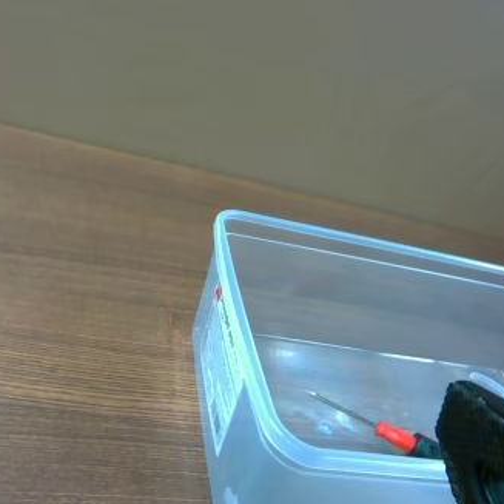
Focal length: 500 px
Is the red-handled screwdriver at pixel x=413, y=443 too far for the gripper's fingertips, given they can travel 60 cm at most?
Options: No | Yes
No
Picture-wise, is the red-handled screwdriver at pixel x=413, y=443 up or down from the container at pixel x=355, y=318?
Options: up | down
down
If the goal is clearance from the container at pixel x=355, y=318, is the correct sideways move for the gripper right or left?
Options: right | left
left
